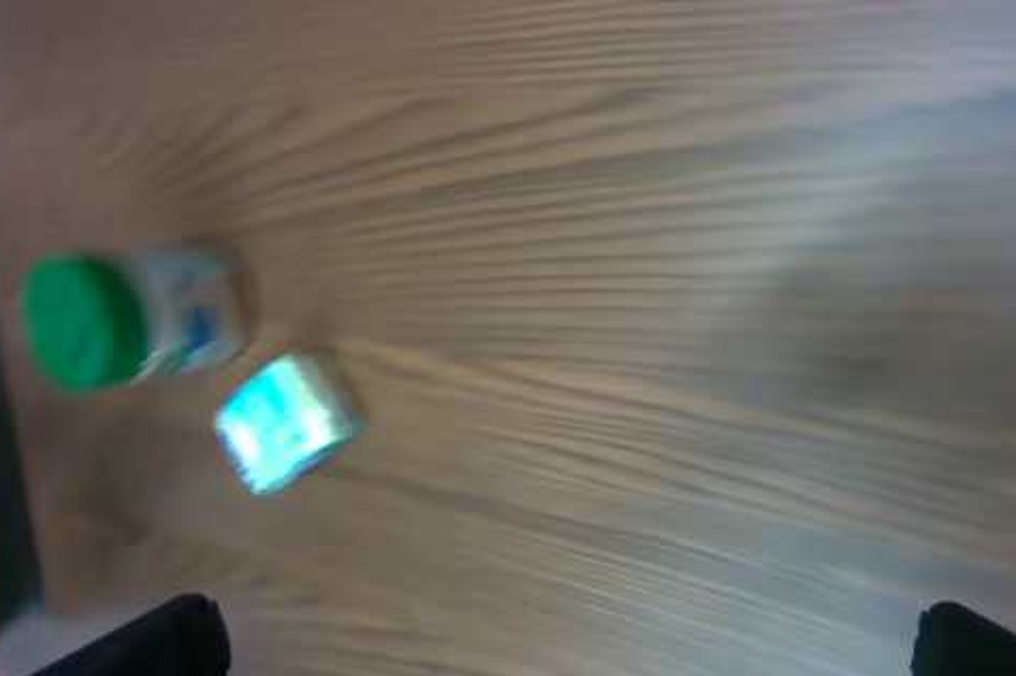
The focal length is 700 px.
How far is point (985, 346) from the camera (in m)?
0.24
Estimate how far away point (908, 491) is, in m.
0.26
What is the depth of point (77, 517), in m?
0.53
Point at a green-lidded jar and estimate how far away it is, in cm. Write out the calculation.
Pixel: (133, 318)
Edges: (126, 257), (141, 378)
Size in the image = sqrt((141 - 126)^2 + (378 - 257)^2) = 122 px
True size: about 6.1 cm
Distance from the camera = focal length * true size / size in the image = 700 * 6.1 / 122 = 35.0 cm
